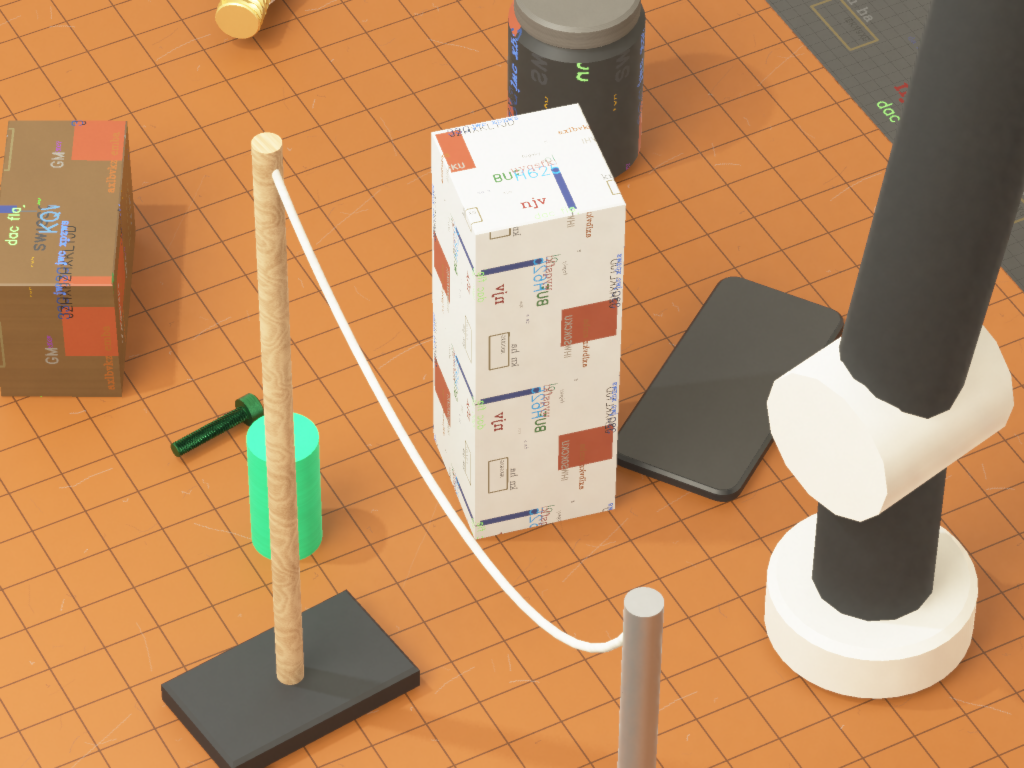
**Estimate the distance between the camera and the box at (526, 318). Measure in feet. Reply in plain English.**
The box at (526, 318) sits about 6.5 feet away.

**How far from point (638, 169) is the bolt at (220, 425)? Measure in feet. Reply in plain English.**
Roughly 1.0 feet in a straight line.

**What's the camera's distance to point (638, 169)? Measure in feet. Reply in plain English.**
Its depth is about 7.5 feet.

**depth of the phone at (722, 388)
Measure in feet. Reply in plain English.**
I'd estimate 7.1 feet.

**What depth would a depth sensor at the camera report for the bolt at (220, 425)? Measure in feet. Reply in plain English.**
Looks like 7.0 feet.

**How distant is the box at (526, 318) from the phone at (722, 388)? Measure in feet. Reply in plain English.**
roughly 0.6 feet

